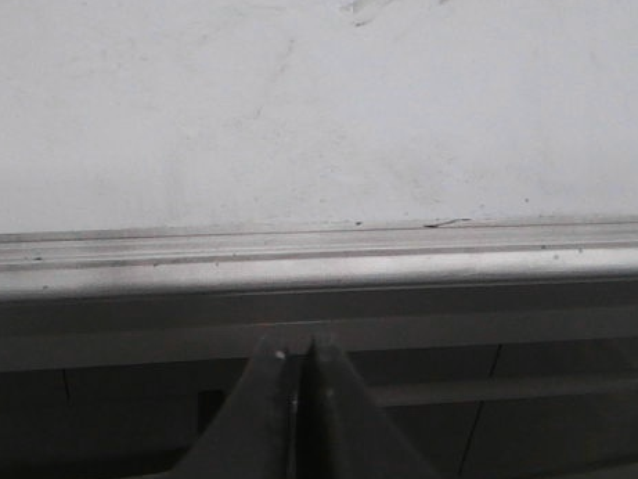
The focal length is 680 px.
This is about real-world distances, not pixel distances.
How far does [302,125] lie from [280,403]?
13.3 cm

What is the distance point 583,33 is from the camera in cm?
22.7

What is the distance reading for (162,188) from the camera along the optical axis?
204 millimetres

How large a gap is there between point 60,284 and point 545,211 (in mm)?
151

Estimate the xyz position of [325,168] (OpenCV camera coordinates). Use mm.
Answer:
(2, -22, 212)

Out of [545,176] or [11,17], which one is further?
[545,176]

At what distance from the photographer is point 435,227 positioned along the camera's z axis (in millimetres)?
216

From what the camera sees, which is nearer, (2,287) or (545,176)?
(2,287)

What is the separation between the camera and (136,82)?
20.4 centimetres

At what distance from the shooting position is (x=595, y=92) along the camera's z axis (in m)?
0.227

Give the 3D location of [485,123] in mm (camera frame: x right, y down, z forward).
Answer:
(54, -37, 221)

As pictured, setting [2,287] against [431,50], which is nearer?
[2,287]

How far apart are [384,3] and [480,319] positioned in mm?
106

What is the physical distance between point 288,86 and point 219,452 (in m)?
0.150

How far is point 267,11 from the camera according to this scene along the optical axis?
8.31 inches

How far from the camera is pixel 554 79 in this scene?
0.225 metres

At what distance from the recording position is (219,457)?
0.258 feet

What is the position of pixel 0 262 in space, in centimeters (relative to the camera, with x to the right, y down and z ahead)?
(-9.1, 0.6, 19.5)

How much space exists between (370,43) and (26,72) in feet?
0.347

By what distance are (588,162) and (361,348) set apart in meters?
0.096

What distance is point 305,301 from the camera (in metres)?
0.206
